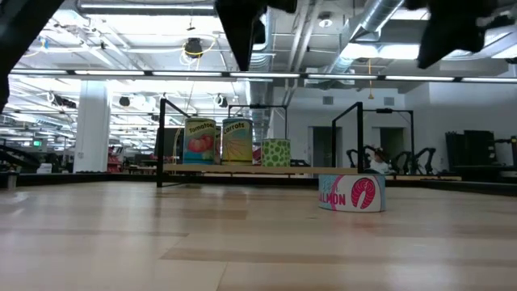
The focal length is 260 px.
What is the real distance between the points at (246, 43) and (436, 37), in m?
0.236
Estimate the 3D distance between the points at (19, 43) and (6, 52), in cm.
2.1
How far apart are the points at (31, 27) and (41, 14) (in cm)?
2.4
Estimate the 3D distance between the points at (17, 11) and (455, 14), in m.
0.568
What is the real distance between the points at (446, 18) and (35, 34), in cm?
56.8
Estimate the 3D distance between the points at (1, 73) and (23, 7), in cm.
10.1
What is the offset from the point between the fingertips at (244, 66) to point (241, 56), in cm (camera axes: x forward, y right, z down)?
-1.2, -0.3, -0.9
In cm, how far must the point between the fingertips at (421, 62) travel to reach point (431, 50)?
2.2
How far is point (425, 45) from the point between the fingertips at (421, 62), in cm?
2.3
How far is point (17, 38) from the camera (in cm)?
37.7
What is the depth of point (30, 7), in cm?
36.8
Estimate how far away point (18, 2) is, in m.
0.362
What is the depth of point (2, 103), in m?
0.397
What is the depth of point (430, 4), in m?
0.328
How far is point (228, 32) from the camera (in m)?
0.339
